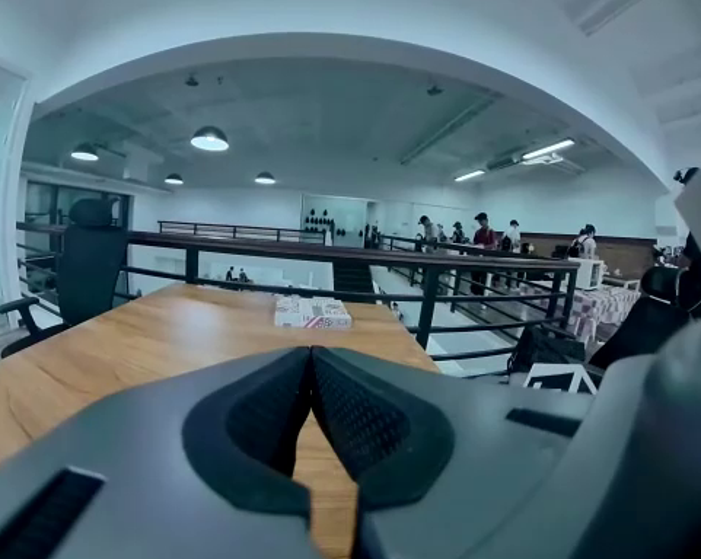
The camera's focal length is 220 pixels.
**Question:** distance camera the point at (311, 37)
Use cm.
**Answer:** 81.6 cm

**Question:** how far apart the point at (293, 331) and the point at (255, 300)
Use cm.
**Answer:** 30.5 cm

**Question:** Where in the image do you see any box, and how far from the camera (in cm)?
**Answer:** (314, 310), 77.5 cm

